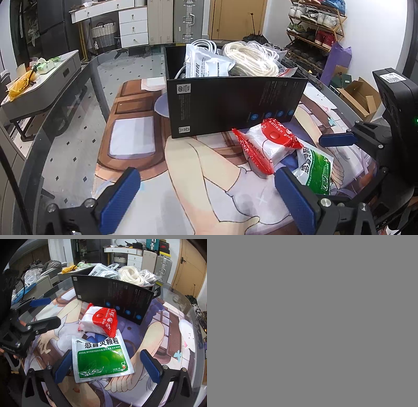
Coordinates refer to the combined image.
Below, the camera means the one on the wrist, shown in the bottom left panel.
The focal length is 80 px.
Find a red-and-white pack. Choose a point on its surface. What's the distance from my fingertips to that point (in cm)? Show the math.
Where the fingertips would meet: at (107, 350), depth ≈ 12.9 cm
Red-and-white pack: at (99, 321), depth ≈ 12.0 cm
Forward = object depth − fingertip depth = 12.0 − 12.9 = -0.9 cm
Right of the fingertips ≈ -1.4 cm
Down from the fingertips ≈ -4.7 cm
Distance = √(forward² + right² + down²) = √((-0.9)² + (-1.4)² + (-4.7)²) = 5.0 cm
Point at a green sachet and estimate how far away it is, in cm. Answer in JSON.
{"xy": [102, 358], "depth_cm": 10.4}
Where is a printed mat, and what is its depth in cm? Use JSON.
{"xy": [152, 329], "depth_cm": 14.1}
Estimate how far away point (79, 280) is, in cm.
14.0
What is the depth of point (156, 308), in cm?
18.1
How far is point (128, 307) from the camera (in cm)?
13.1
